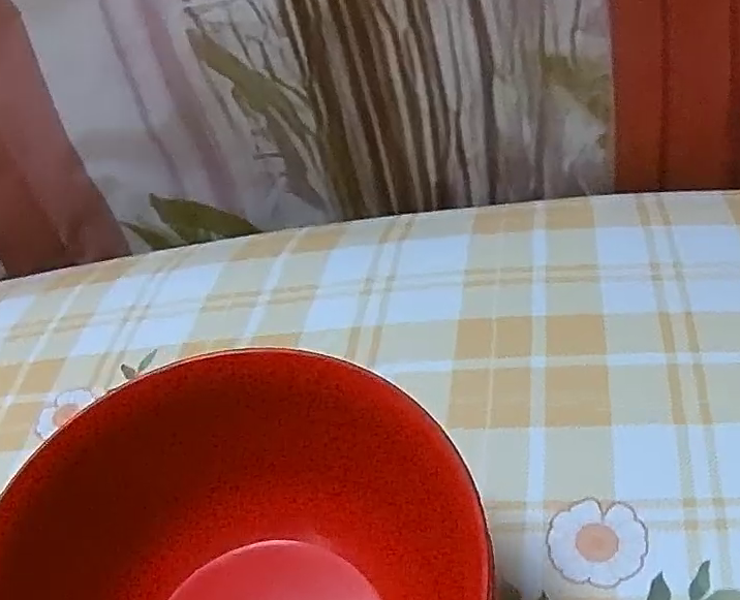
Q1. Is the camera closer to point (180, 339) than to point (232, 581)?
A. No
B. Yes
A1. A

Q2. the camera and point (633, 444) less than 30 cm apart?
A. Yes
B. No
A2. A

Q3. How much deeper does point (708, 75) sit in the image than point (53, 492)?
A. 14.5 cm
B. 8.3 cm
A3. A

Q4. Is point (181, 193) in front of point (714, 75), as seen from the camera?
A. Yes
B. No
A4. B

Q5. If you measured straight from point (232, 581) to point (714, 75) with a ruler, what would you get?
A. 130.1 cm
B. 47.0 cm
C. 78.2 cm
D. 28.2 cm
A5. D

Q6. Distance, point (633, 444) to point (180, 339)?
A. 9.2 cm
B. 4.9 cm
C. 33.0 cm
D. 17.4 cm
A6. D

